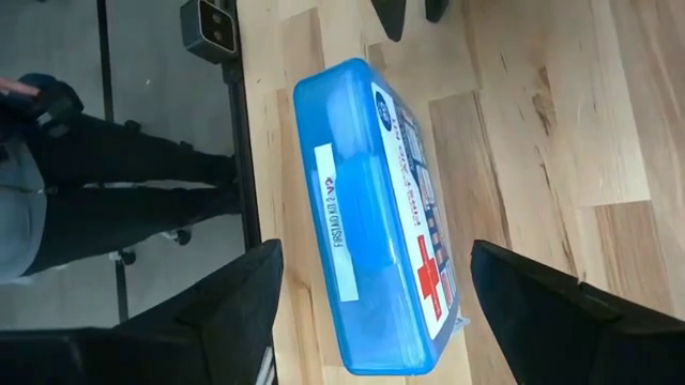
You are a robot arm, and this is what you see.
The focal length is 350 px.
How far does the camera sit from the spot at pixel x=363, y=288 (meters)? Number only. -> 0.157
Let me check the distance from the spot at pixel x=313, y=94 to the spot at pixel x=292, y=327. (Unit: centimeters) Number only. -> 24.0
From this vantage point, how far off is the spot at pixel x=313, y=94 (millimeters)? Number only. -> 173
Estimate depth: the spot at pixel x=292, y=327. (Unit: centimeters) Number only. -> 33.1
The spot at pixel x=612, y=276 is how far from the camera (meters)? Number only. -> 0.230
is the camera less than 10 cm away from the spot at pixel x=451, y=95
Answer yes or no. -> No.
